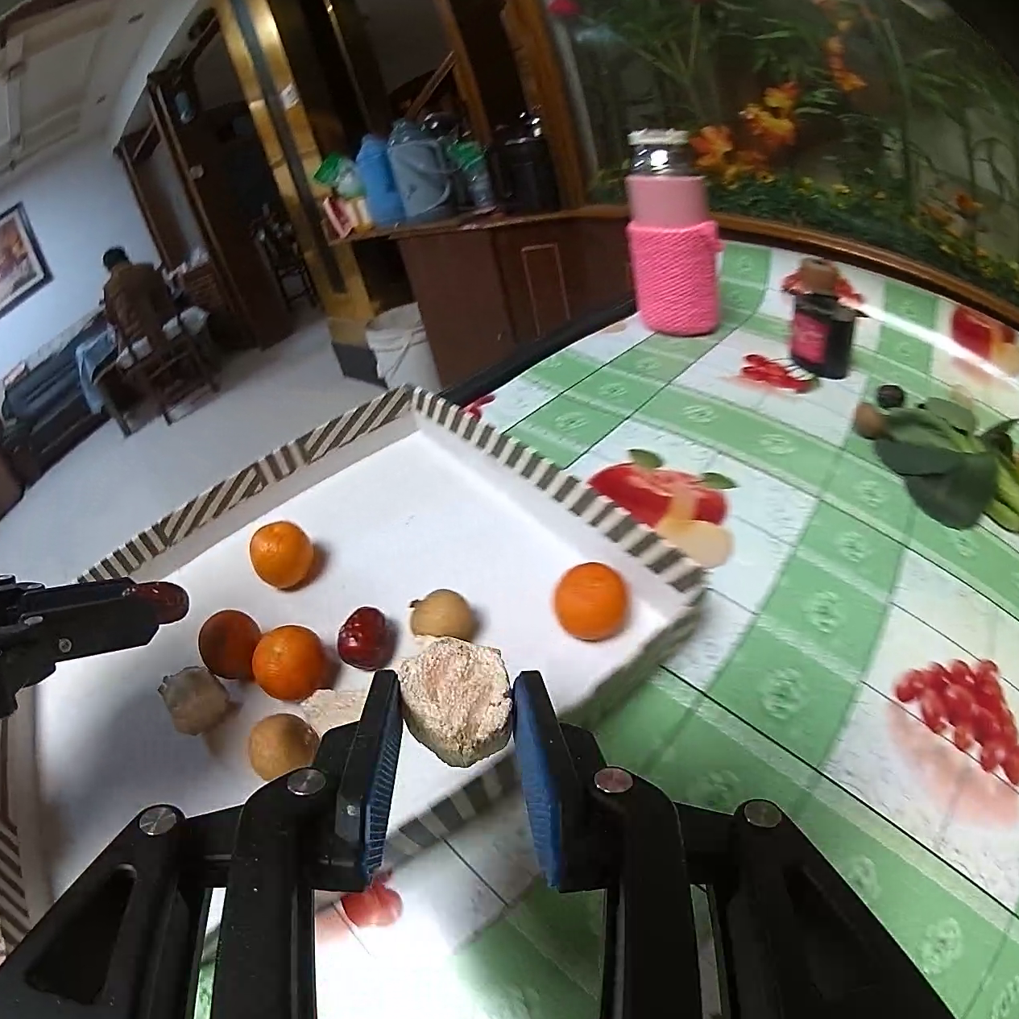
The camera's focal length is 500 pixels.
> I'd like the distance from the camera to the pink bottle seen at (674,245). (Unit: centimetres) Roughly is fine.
31 cm.
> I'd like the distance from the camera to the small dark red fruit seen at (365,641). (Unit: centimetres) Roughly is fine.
20 cm.
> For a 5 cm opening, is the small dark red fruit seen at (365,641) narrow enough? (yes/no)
Yes.
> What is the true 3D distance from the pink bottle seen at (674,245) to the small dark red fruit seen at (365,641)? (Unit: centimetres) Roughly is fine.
38 cm.
